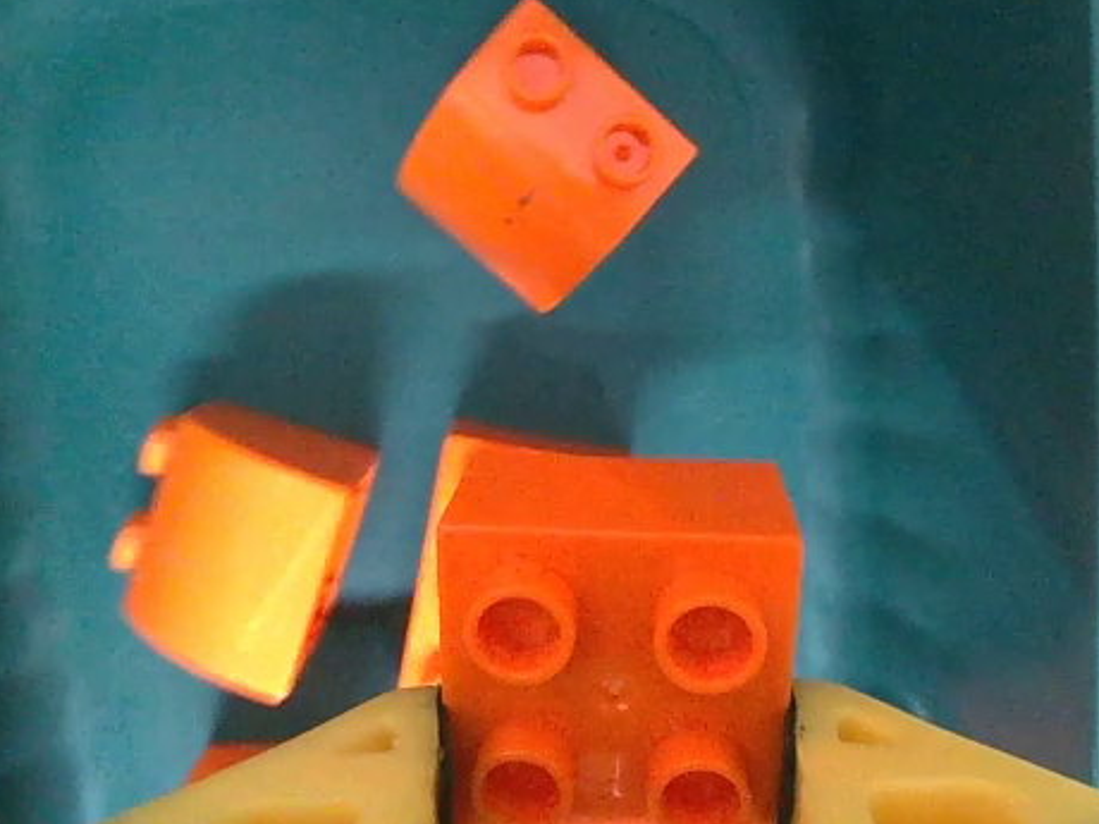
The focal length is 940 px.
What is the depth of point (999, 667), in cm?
12.1
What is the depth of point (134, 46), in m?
0.144
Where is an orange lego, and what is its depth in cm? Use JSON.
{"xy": [541, 158], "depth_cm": 12.8}
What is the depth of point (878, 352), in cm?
14.5
